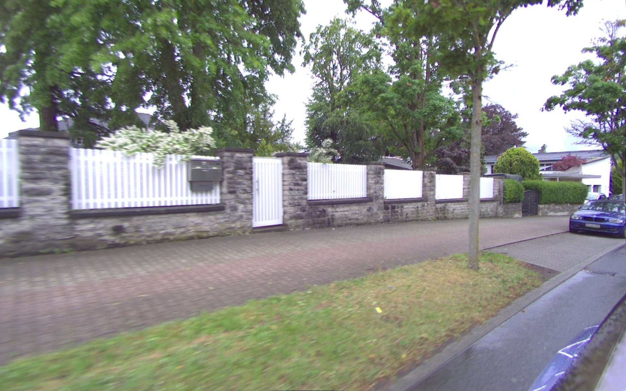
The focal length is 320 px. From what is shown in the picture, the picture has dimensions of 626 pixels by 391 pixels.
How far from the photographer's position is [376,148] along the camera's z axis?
30779 millimetres

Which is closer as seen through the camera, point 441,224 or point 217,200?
point 217,200

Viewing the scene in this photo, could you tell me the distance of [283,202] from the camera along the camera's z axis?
8.76 meters

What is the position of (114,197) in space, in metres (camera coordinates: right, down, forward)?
(-3.70, 0.10, 6.17)

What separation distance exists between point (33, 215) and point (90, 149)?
1387 millimetres

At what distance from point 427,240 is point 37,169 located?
328 inches

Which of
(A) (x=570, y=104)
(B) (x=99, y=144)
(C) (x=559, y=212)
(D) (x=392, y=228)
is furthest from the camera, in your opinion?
(C) (x=559, y=212)

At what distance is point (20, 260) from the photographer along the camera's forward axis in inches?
191

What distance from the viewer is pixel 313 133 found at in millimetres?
33760

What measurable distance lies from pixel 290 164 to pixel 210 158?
2173 millimetres

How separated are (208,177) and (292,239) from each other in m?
2.31

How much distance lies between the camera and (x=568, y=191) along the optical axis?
23312 millimetres

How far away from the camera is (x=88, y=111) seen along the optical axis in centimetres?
1970

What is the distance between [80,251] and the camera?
546cm

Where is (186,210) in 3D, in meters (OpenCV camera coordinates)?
(-2.57, 0.37, 6.79)

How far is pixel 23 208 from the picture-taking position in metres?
5.10

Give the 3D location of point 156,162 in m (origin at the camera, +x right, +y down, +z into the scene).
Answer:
(-3.07, -0.57, 6.49)

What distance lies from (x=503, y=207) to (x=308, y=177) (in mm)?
13599

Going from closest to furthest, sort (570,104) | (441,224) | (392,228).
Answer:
1. (392,228)
2. (441,224)
3. (570,104)

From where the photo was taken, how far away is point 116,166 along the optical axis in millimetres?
6817

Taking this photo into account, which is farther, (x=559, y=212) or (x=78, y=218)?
(x=559, y=212)

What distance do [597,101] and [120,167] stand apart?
1921 centimetres

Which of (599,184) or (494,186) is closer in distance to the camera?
(494,186)
